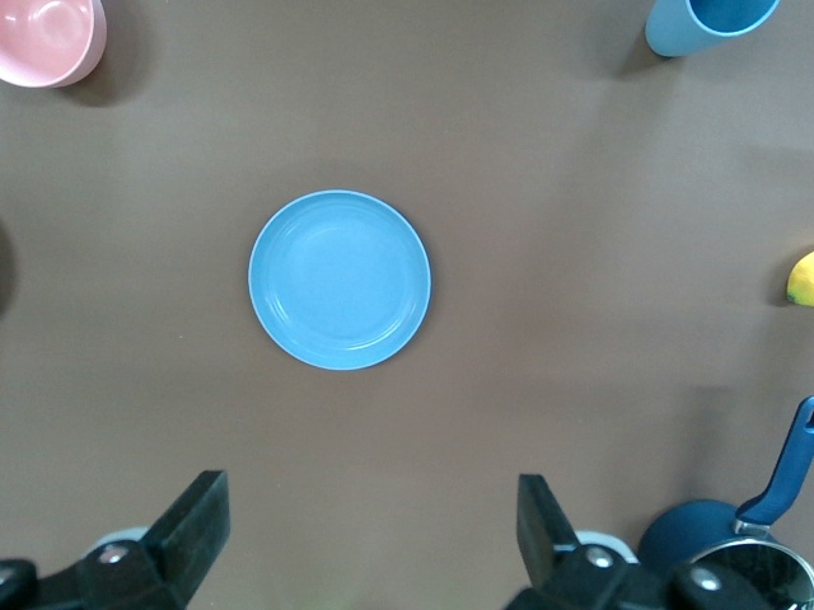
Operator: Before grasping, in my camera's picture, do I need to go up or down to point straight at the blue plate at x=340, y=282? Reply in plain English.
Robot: In this camera frame, the fingers aim at the blue plate once they move up.
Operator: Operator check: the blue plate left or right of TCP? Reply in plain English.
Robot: The blue plate is positioned to the gripper's left.
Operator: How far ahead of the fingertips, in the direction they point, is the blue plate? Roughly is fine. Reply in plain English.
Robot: The along-axis distance from the fingertips to the blue plate works out to 16 in.
